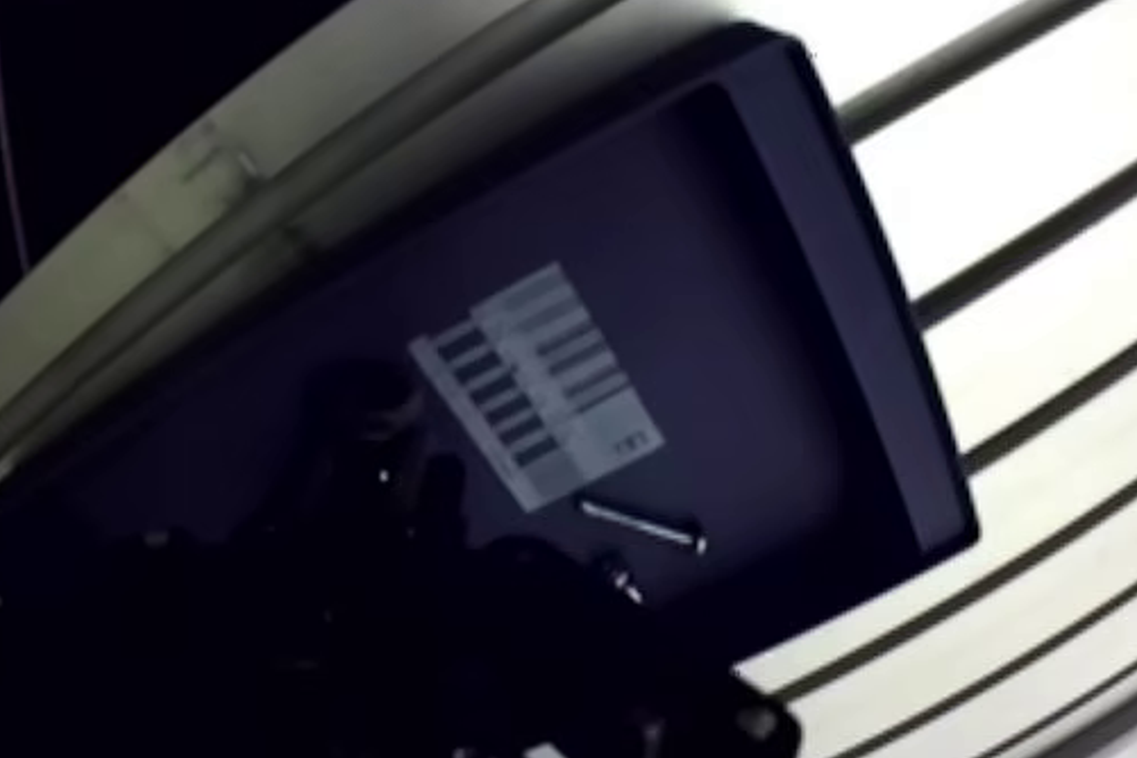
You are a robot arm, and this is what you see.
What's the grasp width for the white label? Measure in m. Around 0.035 metres
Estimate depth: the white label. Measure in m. Around 0.184 metres
